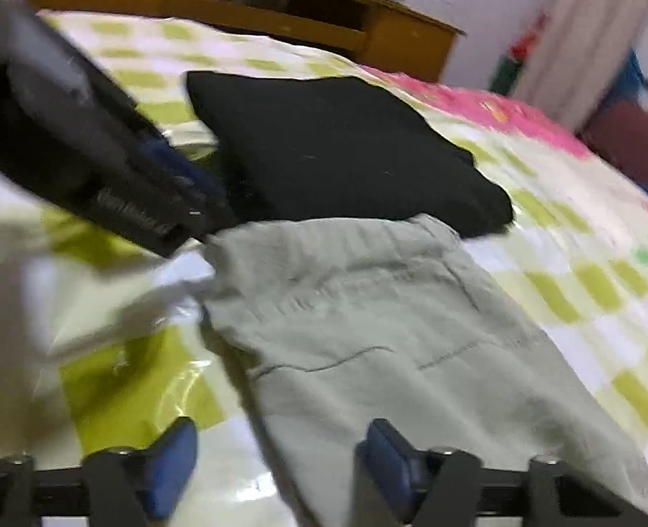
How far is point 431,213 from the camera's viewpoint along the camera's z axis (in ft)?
1.077

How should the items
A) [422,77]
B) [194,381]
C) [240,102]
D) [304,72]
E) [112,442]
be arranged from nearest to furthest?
[112,442], [194,381], [240,102], [304,72], [422,77]

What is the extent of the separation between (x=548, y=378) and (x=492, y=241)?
163 millimetres

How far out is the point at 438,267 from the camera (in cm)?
27.9

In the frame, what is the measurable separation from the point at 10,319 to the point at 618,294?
1.679 feet

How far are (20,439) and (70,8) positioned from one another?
1.208 metres

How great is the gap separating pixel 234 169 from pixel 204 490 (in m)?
0.213

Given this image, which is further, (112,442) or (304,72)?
(304,72)

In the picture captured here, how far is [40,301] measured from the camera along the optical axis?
0.184 m

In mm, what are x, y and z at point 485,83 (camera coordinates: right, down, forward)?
(878, -979, 2367)

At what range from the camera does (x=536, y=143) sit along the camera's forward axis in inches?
36.12

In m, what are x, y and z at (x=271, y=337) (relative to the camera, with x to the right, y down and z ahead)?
(-0.022, 0.031, 0.198)

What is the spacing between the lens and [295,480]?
14.0cm

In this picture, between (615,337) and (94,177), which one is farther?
(615,337)

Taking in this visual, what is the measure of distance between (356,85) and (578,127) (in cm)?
204.7

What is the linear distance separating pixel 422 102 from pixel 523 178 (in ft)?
1.083

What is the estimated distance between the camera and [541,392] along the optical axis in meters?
0.219

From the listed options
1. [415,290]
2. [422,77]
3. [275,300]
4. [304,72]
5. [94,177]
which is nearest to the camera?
[94,177]

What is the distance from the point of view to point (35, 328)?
6.80 inches

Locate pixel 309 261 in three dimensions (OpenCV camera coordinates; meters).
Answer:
(-0.007, -0.001, 0.235)

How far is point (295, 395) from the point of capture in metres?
0.166

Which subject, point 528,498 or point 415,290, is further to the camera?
point 415,290

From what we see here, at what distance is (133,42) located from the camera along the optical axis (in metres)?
0.596
